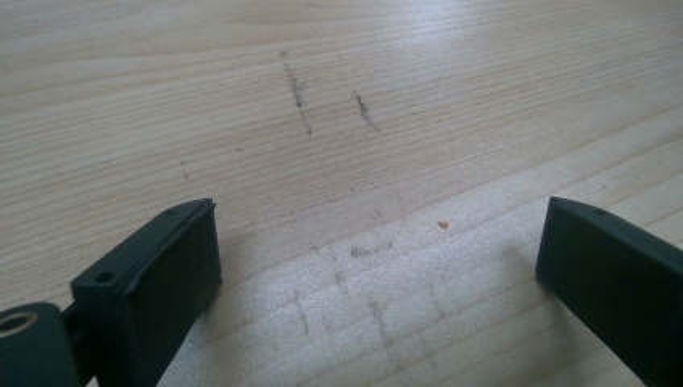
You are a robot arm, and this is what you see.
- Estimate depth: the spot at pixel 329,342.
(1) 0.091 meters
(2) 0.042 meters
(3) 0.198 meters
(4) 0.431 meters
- (1)
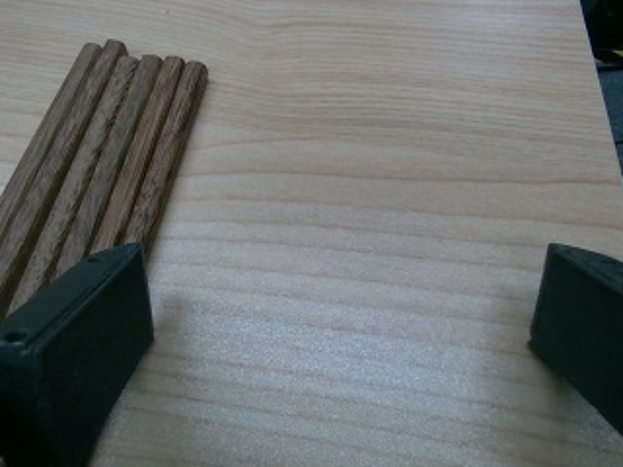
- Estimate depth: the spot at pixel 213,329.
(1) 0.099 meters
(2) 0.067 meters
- (1)
